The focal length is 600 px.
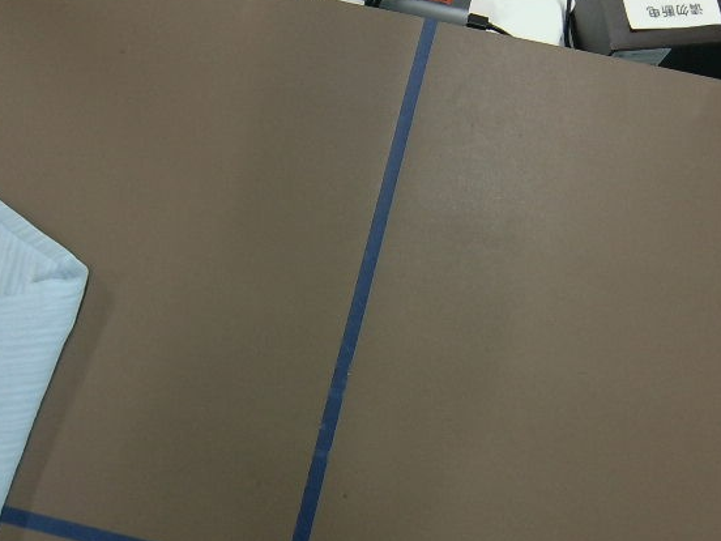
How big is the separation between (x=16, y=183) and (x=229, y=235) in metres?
0.155

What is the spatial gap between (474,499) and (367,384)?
0.098 m

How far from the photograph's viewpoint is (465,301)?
0.405 m

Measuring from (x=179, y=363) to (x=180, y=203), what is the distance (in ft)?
0.364

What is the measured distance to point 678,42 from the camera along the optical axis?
0.485 metres

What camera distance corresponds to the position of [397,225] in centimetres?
41.8

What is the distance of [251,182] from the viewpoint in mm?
427

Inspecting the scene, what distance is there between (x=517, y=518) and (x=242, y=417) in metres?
0.185

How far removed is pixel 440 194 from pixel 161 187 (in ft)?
0.641

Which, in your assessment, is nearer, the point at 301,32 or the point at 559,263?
the point at 559,263

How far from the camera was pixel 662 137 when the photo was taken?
0.430 meters

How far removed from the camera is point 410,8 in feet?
1.758

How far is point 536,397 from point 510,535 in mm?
86

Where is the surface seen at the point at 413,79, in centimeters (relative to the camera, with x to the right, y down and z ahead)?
(3.9, -14.1, 44.3)

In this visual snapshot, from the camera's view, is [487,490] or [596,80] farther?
[596,80]

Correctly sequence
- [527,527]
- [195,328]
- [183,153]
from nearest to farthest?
[527,527], [195,328], [183,153]

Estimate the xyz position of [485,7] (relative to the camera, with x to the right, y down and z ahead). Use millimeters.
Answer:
(117, -248, 565)

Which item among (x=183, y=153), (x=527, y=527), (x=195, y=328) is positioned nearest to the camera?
(x=527, y=527)

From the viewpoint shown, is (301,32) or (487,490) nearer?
(487,490)

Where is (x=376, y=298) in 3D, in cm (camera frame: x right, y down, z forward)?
(1.1, 1.9, 40.6)

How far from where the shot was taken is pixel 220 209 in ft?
1.385

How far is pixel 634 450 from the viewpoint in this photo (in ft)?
1.253

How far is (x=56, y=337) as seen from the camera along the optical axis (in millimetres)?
396
